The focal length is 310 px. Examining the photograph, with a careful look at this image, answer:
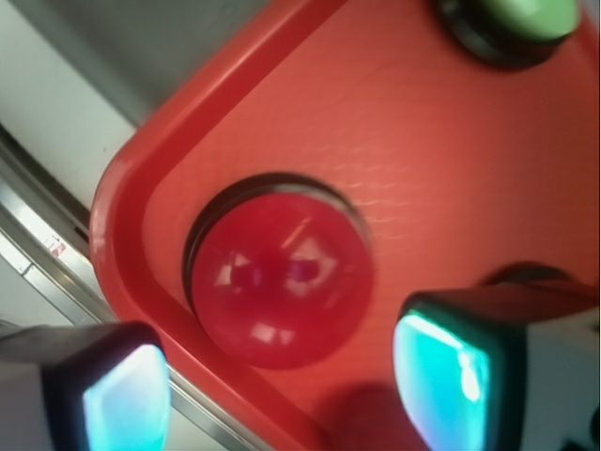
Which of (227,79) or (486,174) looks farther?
(486,174)

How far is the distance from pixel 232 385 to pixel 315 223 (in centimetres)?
8.5

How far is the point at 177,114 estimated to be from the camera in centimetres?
11.7

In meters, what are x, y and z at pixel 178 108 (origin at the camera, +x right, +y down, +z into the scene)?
(-0.041, -0.046, 0.117)

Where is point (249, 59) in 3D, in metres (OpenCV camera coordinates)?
(-0.014, -0.067, 0.119)

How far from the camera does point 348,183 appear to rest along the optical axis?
145 millimetres

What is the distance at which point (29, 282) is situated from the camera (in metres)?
0.12

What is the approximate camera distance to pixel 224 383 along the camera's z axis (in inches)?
5.34

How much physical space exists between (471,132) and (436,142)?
2.0 cm

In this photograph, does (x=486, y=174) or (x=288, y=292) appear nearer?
(x=288, y=292)

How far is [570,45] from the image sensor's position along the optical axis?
14.7cm

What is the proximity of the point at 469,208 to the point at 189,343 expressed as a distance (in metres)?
0.15

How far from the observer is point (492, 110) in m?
0.15

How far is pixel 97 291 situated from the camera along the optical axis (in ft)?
0.42

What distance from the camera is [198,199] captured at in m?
0.14

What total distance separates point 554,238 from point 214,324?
0.19 meters

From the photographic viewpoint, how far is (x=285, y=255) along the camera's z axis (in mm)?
107

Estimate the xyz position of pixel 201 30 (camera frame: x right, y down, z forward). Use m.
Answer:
(-0.037, -0.089, 0.133)

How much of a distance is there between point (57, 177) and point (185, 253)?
6.9 cm

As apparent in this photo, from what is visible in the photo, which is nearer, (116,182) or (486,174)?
(116,182)

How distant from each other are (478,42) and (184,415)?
224 millimetres
